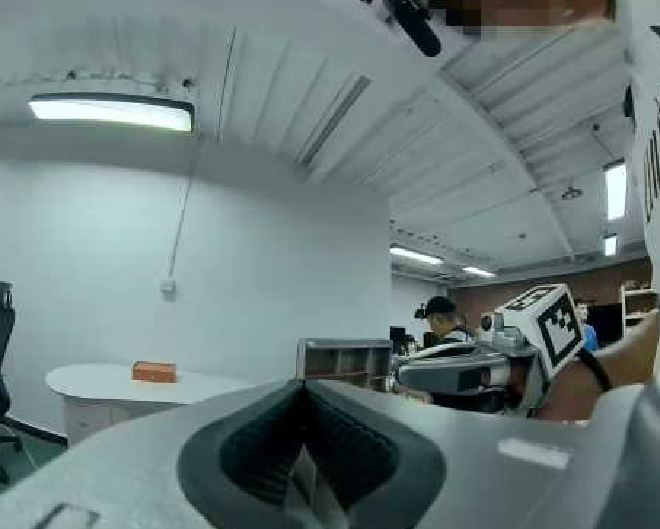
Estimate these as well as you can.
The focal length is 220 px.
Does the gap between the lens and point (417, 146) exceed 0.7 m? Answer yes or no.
yes

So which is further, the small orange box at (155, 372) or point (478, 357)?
Looking at the small orange box at (155, 372) and point (478, 357), the one further back is the small orange box at (155, 372).

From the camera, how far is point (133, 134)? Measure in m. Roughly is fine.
Point (133, 134) appears at a camera distance of 1.2 m.

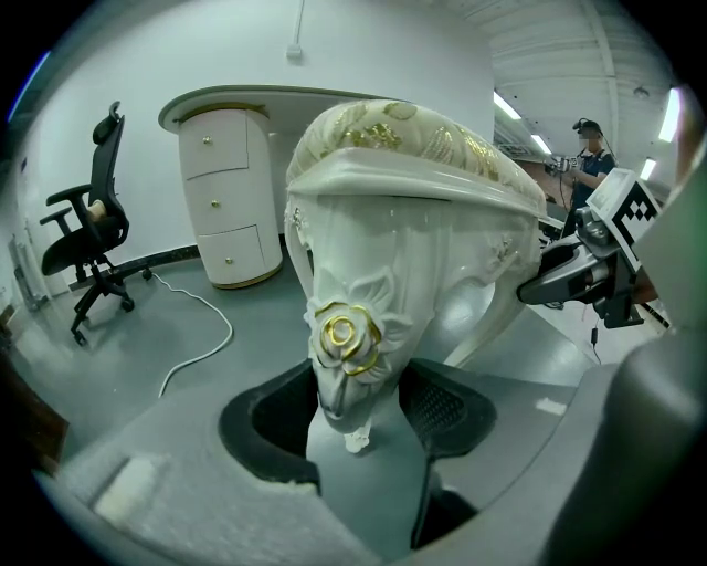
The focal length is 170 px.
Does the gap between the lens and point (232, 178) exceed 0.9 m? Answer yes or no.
no

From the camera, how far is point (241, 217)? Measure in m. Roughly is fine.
Point (241, 217) appears at a camera distance of 0.6 m.

